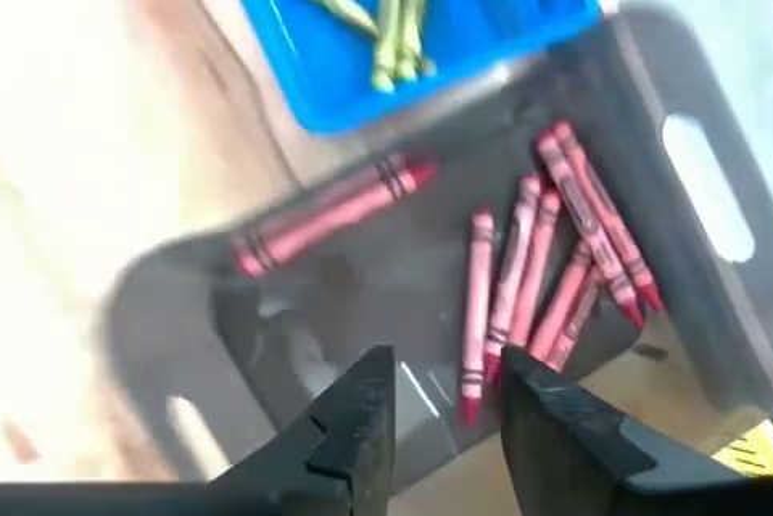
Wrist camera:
(1) If the red crayon at pixel (601, 203) and the pink crayon at pixel (480, 255) were packed in a box in reverse order from how the photo shows them, which side would the pink crayon at pixel (480, 255) be on, left or right?
Solution: right
(2) Were the red crayon at pixel (601, 203) and the pink crayon at pixel (480, 255) swapped, would the camera then see the pink crayon at pixel (480, 255) to the right or left of the red crayon at pixel (601, 203)?
Solution: right
